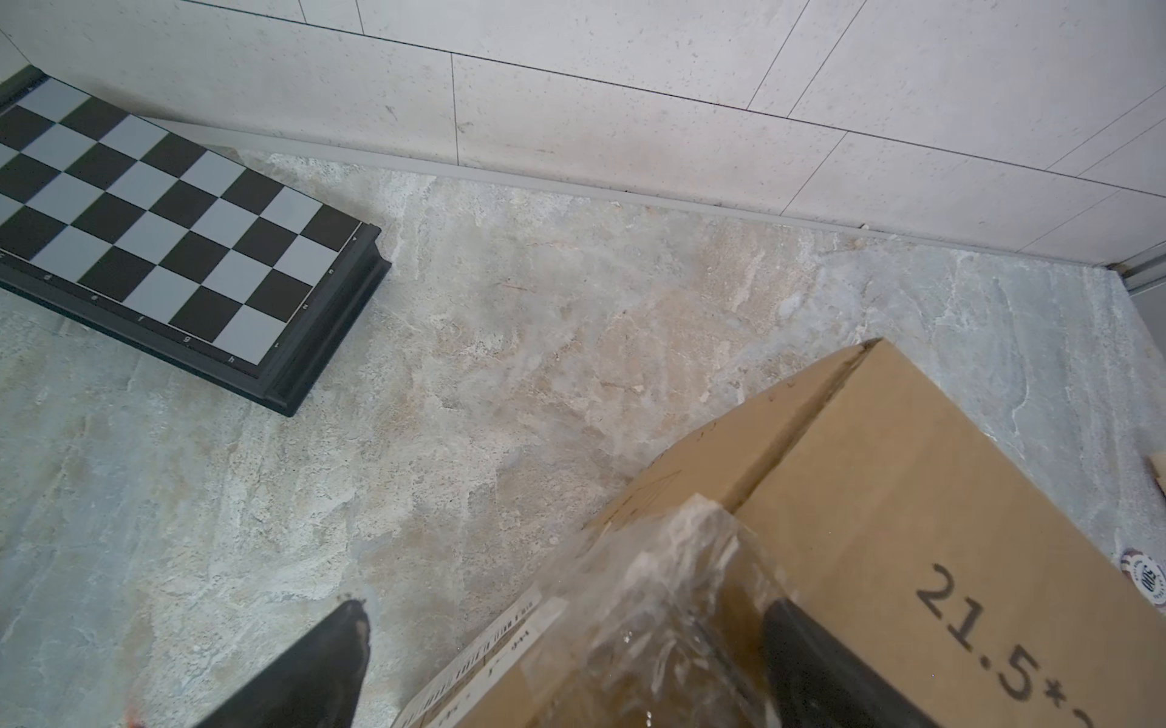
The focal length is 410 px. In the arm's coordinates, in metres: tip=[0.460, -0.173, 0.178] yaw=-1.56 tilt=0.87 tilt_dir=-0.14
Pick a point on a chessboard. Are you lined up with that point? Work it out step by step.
Chessboard: pixel (155, 241)
Where the gripper would land if it went straight down: (510, 589)
Error right in the picture ~ -0.223 m
Error up in the picture ~ 0.184 m
Picture right, in the arm's axes = (cos(yaw), sin(yaw)) = (cos(-1.56), sin(-1.56)) = (0.011, -1.000)
Picture up, in the arm's axes = (-sin(yaw), cos(yaw)) = (1.000, 0.011)
Move = error right * picture right + error up * picture up = -0.223 * (0.011, -1.000) + 0.184 * (1.000, 0.011) = (0.182, 0.225) m
Goal = tip + move = (0.460, -0.173) + (0.182, 0.225) = (0.642, 0.052) m
Length of the move = sqrt(0.182**2 + 0.225**2) = 0.289 m
Lined up (within 0.02 m)? 0.289 >= 0.02, so no
